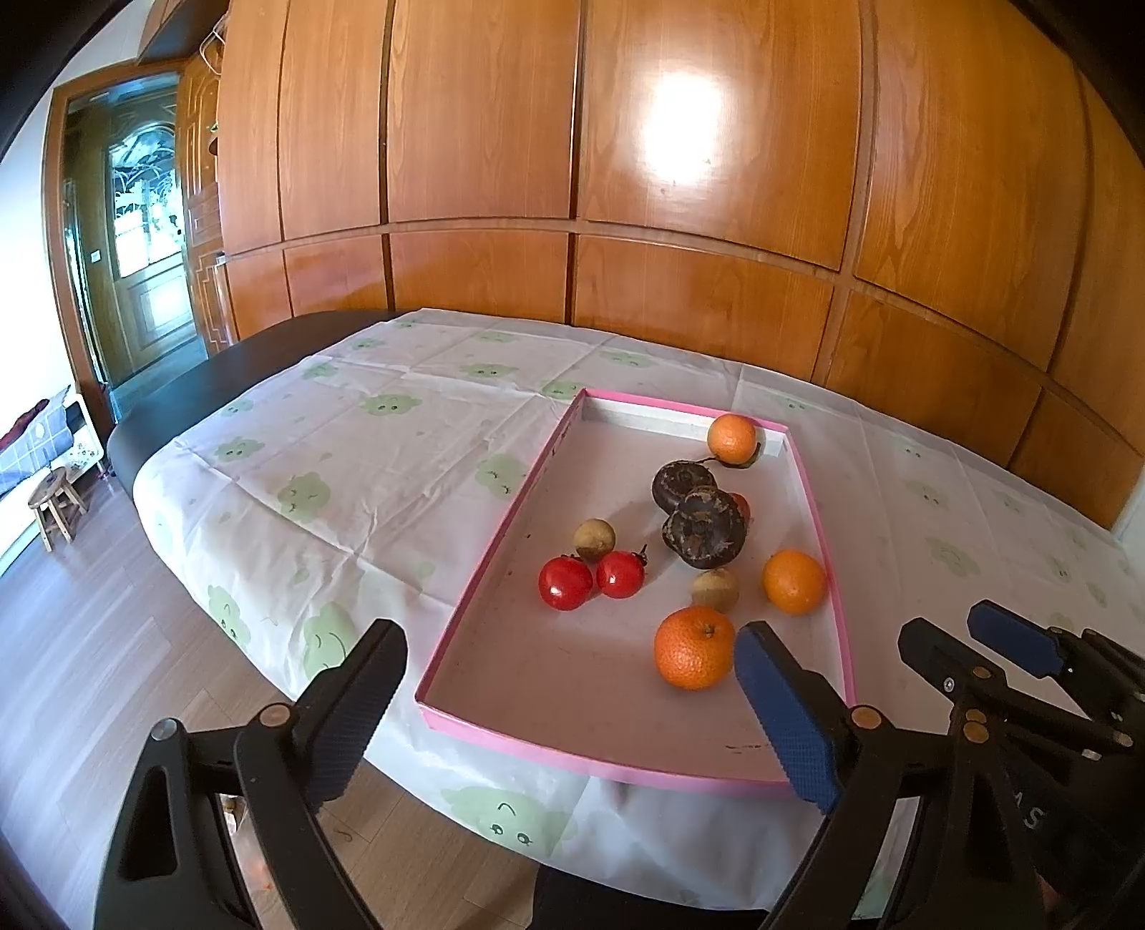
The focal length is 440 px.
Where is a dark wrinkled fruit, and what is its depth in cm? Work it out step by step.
Position in the image: (705, 531)
Edges: (684, 561), (732, 497)
Size in pixels = √((732 − 684)² + (561 − 497)²) = 80 px
Real size ≈ 4.6 cm
Distance from the camera = focal length × real size ÷ size in pixels = 440 × 4.6 ÷ 80 = 25.3 cm
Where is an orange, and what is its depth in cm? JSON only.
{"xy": [693, 644], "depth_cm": 17.6}
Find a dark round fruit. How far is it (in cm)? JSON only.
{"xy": [673, 479], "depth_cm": 28.3}
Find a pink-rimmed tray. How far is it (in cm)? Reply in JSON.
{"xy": [527, 679], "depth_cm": 19.5}
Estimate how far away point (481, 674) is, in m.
0.195
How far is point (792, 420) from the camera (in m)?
0.423
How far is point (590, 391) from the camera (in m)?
0.376
